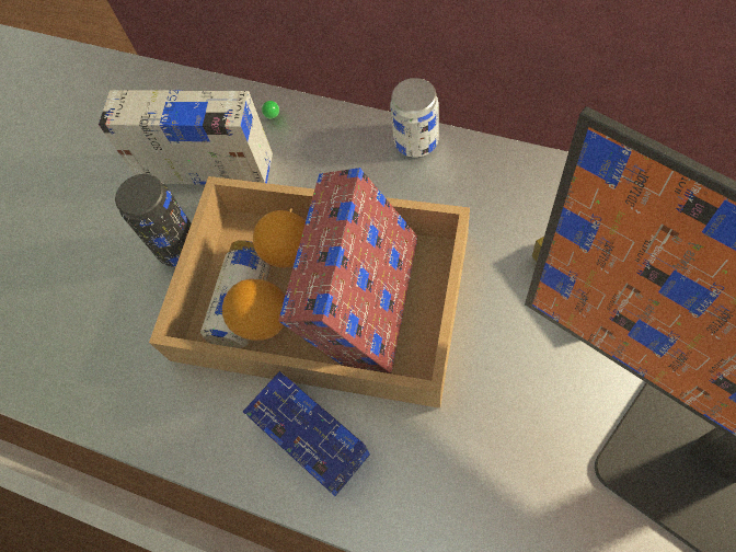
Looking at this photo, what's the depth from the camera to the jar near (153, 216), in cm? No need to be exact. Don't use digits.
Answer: eighty-seven centimetres
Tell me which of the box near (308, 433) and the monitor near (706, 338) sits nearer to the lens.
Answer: the monitor
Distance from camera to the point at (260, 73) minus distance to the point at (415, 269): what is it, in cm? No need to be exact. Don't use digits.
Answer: seventy-two centimetres
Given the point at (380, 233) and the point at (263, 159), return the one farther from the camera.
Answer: the point at (263, 159)
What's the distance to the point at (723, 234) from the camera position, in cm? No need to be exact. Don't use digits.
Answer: forty-five centimetres
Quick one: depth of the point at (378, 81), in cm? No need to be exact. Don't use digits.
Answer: one hundred fifty-three centimetres
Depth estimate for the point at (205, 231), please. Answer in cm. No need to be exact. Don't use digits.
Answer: ninety-five centimetres
